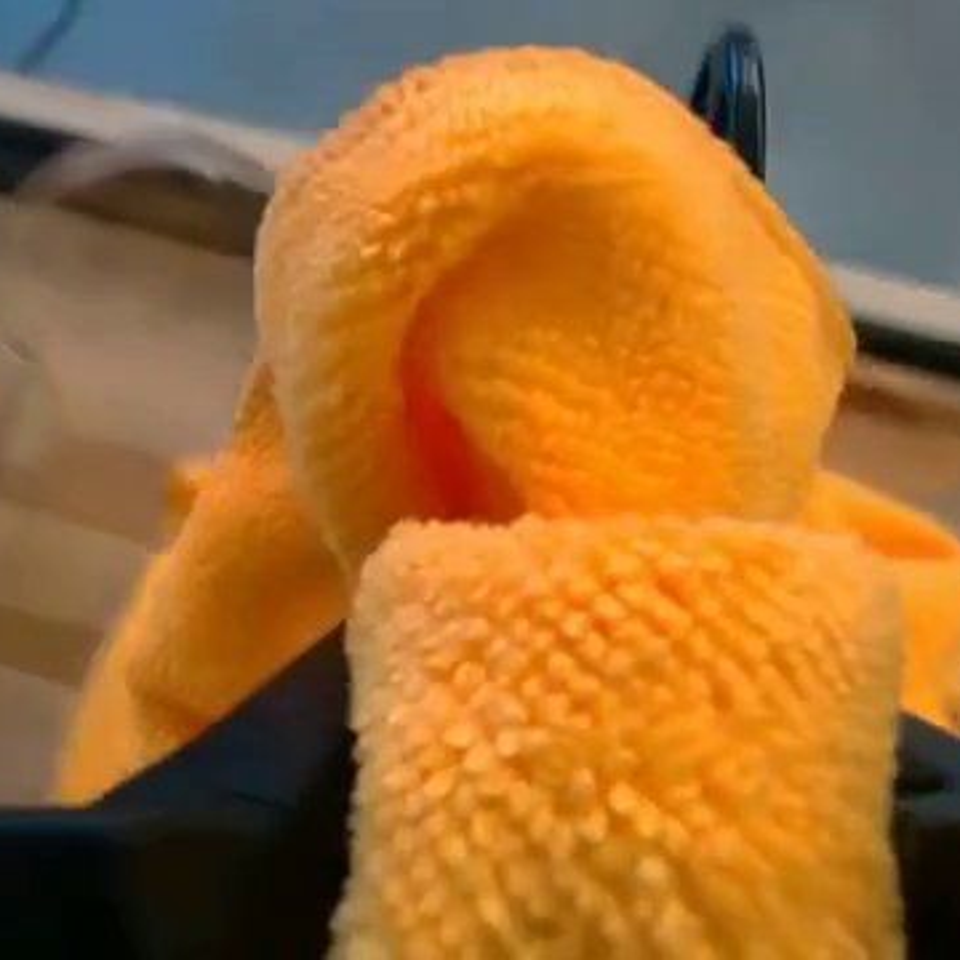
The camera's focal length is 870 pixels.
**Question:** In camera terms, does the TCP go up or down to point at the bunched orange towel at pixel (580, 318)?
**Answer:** In the picture, up.

